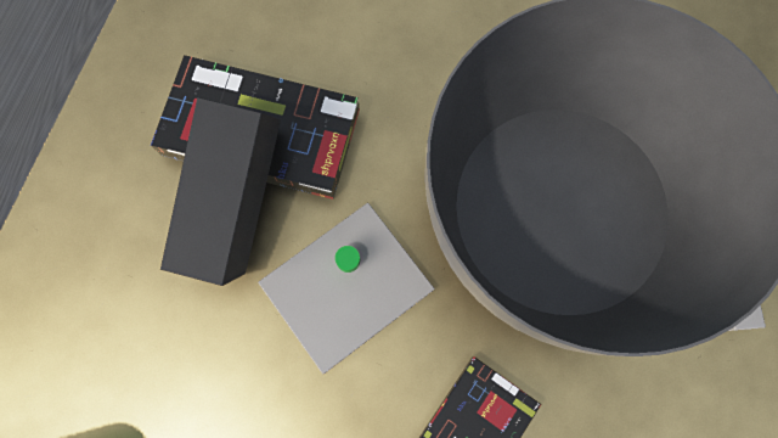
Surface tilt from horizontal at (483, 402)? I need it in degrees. 0
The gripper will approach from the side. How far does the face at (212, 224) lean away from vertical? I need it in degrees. 72
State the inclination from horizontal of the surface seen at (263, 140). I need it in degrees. 90
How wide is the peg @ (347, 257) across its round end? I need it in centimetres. 1.7
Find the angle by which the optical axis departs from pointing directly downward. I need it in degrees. 13
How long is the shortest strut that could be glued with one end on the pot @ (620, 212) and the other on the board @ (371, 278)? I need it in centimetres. 2.5
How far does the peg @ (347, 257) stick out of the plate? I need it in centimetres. 1.2
